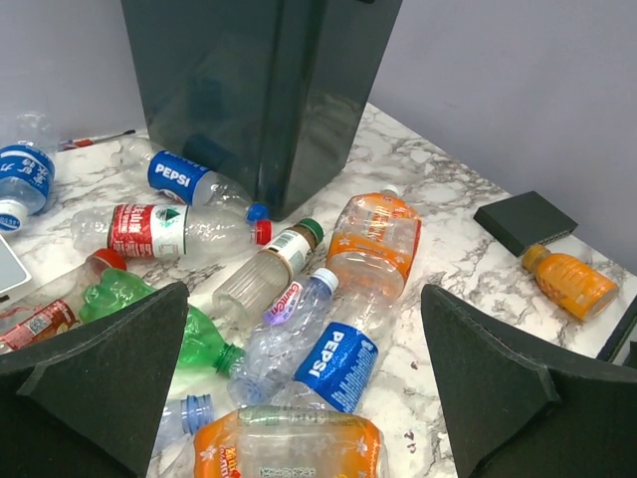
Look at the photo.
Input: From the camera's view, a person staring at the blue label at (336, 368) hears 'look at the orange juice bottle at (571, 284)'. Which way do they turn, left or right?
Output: right
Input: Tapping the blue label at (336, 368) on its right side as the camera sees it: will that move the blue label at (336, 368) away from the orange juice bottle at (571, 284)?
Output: yes
